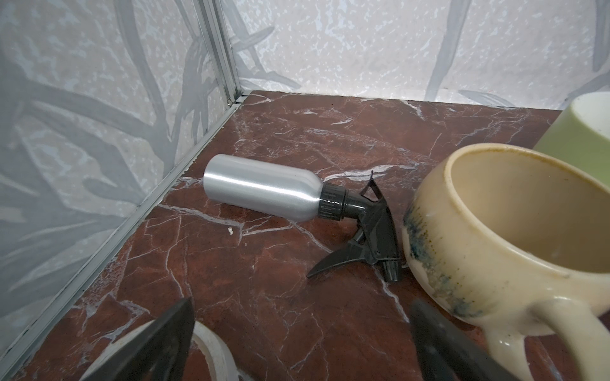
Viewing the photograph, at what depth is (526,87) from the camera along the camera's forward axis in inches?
13.66

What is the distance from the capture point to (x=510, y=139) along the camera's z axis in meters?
0.284

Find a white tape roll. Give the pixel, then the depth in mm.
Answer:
(218, 349), 131 mm

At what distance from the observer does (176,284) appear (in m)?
0.182

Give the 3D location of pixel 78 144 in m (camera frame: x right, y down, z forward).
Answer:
(-0.245, -0.046, 0.231)

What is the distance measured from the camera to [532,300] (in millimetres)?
97

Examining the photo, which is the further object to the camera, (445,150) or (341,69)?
(341,69)

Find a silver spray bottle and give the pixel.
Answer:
[264,191]

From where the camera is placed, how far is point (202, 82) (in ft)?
1.297

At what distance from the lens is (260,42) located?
395 millimetres

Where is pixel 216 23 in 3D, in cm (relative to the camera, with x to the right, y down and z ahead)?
(-15.0, -26.6, 36.6)

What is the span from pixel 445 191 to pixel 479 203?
74mm

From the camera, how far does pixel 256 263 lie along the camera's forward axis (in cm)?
19.1

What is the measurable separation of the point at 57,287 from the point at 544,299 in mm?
396

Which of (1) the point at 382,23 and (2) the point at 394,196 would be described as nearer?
(2) the point at 394,196

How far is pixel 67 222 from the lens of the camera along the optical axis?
231 millimetres

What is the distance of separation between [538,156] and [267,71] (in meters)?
0.420

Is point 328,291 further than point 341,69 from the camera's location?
No

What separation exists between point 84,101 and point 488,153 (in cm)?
37.9
